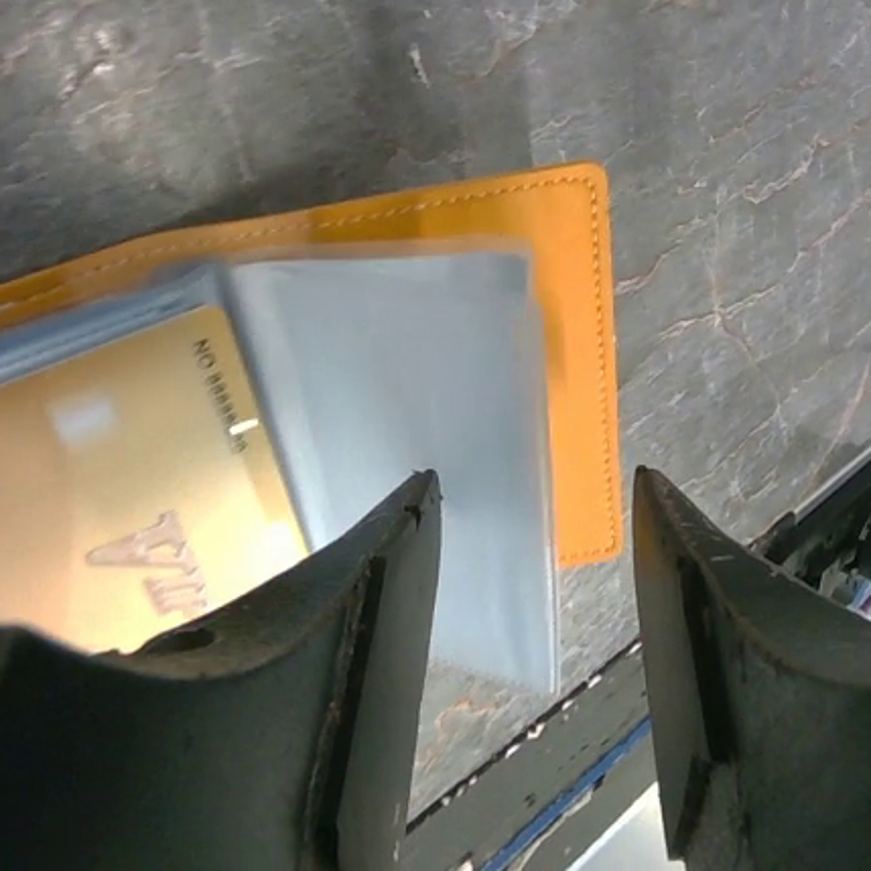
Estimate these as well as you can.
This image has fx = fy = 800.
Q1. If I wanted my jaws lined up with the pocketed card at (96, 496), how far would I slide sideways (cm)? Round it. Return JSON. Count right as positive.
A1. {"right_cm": -8}

